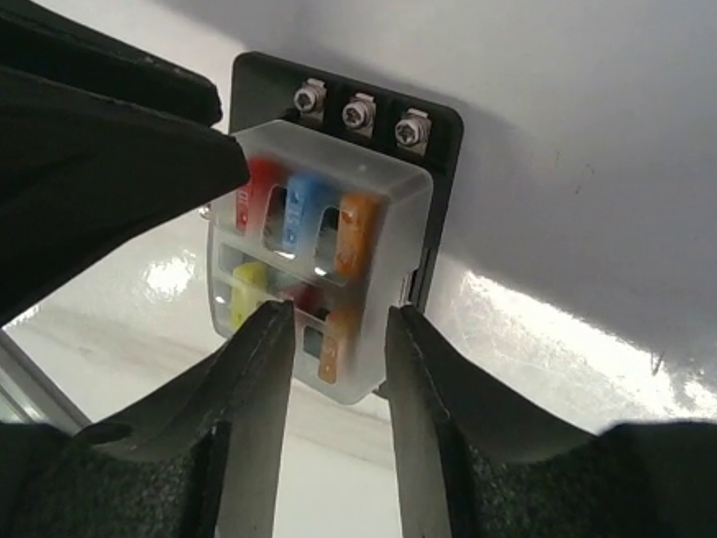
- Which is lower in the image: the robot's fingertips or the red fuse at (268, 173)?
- the robot's fingertips
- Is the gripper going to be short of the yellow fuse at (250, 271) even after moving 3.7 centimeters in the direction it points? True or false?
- false
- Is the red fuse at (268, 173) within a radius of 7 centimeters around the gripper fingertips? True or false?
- true
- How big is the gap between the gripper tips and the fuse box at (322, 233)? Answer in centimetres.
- 1.9 centimeters
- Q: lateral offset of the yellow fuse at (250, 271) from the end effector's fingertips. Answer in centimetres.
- left 2.0 centimeters
